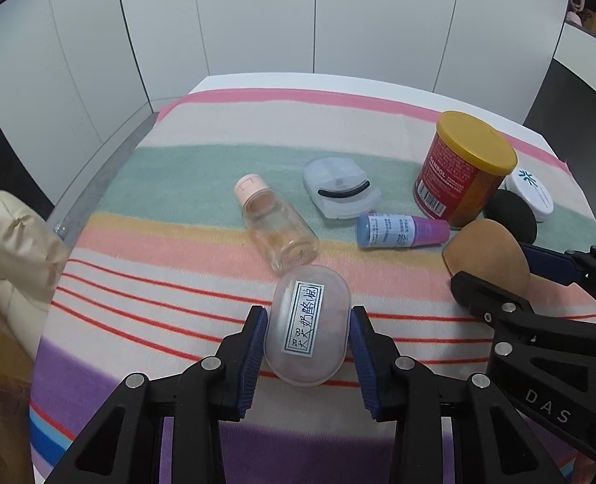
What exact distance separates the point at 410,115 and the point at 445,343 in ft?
0.75

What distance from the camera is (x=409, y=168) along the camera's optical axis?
190mm

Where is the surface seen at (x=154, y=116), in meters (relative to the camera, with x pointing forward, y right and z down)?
(1.136, -0.772, -0.679)

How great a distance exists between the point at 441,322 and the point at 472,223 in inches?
2.61

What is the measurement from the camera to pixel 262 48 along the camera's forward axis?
31.96 inches

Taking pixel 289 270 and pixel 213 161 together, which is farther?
pixel 213 161

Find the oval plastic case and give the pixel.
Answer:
(306, 326)

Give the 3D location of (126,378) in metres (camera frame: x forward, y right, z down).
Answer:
(0.061, -0.055, 0.043)

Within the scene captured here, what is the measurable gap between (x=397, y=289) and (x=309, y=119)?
0.17 metres

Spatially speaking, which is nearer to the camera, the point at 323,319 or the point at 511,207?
the point at 323,319

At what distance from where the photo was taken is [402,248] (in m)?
0.15

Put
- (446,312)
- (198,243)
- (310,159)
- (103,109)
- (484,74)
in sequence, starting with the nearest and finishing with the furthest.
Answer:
(446,312)
(198,243)
(310,159)
(484,74)
(103,109)

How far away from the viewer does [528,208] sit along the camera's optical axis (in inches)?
6.13

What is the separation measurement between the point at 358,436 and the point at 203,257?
0.13 meters

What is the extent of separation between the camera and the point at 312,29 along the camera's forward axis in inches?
28.05

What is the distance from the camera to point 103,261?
145 millimetres

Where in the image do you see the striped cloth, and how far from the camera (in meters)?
[205, 173], 0.187 meters

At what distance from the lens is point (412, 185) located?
179mm

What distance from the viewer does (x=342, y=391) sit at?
0.355 feet
